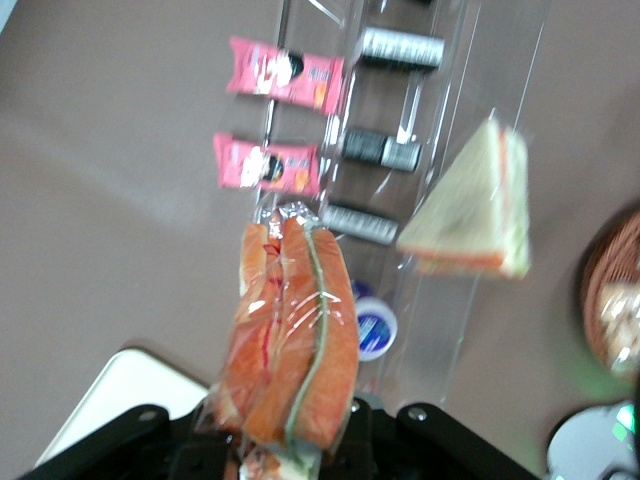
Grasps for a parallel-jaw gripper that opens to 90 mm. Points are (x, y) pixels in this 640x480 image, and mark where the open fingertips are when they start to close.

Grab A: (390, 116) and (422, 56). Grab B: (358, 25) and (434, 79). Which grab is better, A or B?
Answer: B

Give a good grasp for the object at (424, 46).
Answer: [[388, 83], [398, 27]]

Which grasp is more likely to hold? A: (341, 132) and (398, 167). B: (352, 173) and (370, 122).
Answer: B

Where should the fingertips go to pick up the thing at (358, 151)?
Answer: [[370, 175], [380, 125]]

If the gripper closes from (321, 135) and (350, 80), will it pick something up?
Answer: No

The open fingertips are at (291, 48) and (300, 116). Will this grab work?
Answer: Yes

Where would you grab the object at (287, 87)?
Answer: [[284, 112], [292, 47]]

